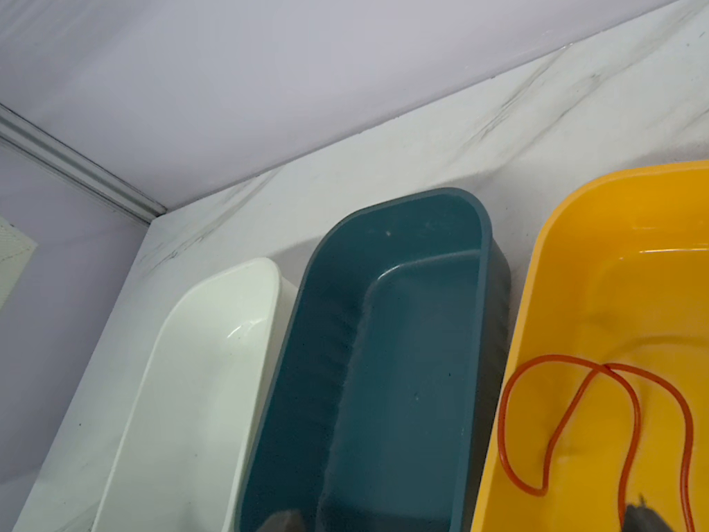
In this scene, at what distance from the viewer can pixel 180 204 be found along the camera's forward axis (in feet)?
2.832

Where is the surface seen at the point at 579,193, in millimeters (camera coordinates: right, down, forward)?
(128, -39, 244)

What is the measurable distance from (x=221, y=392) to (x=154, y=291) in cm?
27.1

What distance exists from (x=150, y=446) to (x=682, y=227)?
1.496 feet

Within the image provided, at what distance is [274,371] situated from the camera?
1.160 ft

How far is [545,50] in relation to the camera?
1.454 ft

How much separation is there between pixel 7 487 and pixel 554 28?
830mm

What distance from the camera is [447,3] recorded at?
1.423 feet

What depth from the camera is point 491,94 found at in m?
0.438

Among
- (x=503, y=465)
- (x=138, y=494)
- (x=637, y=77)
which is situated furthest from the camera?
(x=138, y=494)

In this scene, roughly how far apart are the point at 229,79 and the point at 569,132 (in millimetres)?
409

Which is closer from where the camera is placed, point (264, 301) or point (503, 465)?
point (503, 465)

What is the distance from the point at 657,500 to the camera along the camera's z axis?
207mm

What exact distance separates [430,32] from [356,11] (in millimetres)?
74

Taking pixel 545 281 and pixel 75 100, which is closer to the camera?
pixel 545 281

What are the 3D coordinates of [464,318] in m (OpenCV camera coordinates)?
(0.083, 0.036, 0.339)

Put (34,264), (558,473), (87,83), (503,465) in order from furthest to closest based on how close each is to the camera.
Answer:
(34,264) > (87,83) > (558,473) > (503,465)

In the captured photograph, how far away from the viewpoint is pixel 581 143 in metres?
0.339

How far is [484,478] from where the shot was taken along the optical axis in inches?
8.30

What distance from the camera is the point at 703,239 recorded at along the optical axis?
23.5cm

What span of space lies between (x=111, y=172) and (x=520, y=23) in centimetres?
66.5

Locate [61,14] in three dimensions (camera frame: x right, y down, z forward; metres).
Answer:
(-0.301, -0.252, 0.579)

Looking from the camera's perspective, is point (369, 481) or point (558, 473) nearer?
point (558, 473)
